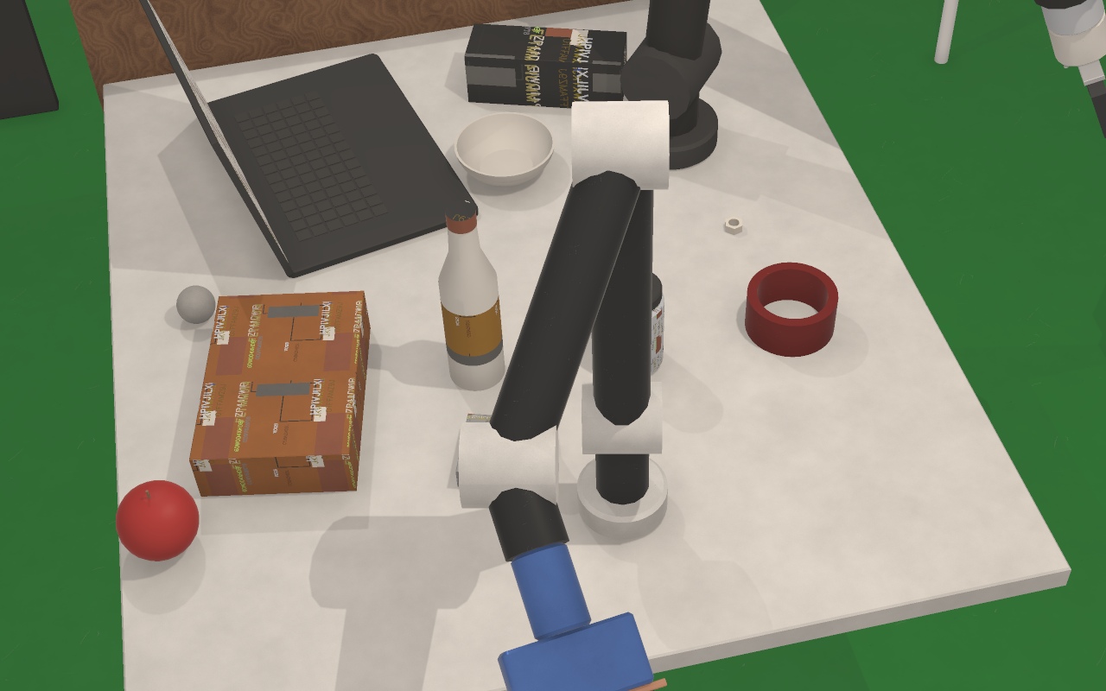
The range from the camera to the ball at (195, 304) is 5.6 feet.
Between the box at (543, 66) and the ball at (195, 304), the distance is 1.8 feet.
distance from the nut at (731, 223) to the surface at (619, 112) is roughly 2.2 feet
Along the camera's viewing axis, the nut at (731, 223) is 6.0 feet out.
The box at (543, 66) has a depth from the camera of 6.4 feet.
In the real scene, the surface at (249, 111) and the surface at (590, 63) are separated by 1.4 feet, point to point.
